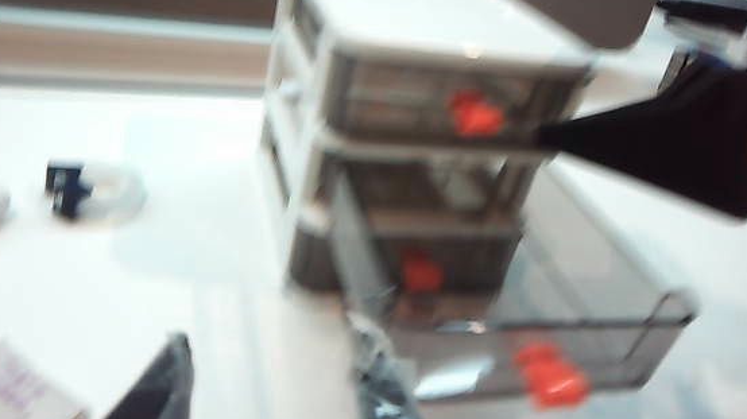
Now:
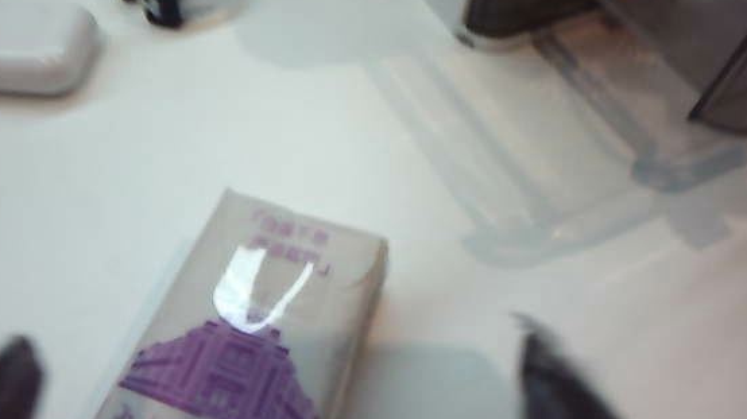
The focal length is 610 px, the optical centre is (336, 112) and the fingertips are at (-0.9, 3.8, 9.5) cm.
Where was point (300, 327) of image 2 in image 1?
out of view
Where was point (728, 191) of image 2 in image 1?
out of view
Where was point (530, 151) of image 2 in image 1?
[286, 391]
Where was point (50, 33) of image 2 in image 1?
out of view
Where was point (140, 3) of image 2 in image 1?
[53, 196]
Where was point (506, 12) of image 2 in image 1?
[321, 274]
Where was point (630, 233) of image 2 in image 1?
out of view
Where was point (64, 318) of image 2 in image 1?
out of view
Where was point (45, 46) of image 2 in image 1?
out of view
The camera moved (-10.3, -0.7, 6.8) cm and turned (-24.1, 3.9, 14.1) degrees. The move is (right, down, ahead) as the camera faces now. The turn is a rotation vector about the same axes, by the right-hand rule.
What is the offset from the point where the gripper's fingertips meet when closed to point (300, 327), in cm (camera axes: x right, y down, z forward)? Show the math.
Same point in image 1: out of view, so can't triangulate
Depth ≈ 15.8 cm
Right of the camera = (x − centre x) × depth / focal length = (300 − 336) × 15.8 / 610 = -0.9 cm
Down from the camera = (y − centre y) × depth / focal length = (327 − 112) × 15.8 / 610 = 5.6 cm
Offset = (right, down, depth) − fingertips = (-0.9, 5.6, 15.8) − (-0.9, 3.8, 9.5) = (0.0, 1.8, 6.3) cm
Would closing now pinch that exact spot? no
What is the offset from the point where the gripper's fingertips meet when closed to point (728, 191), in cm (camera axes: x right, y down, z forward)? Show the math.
Same point in image 1: out of view, so can't triangulate
Depth ≈ 23.0 cm
Right of the camera = (x − centre x) × depth / focal length = (728 − 336) × 23.0 / 610 = 14.8 cm
Down from the camera = (y − centre y) × depth / focal length = (191 − 112) × 23.0 / 610 = 3.0 cm
Offset = (right, down, depth) − fingertips = (14.8, 3.0, 23.0) − (-0.9, 3.8, 9.5) = (15.7, -0.8, 13.5) cm
Would closing now pinch that exact spot? no
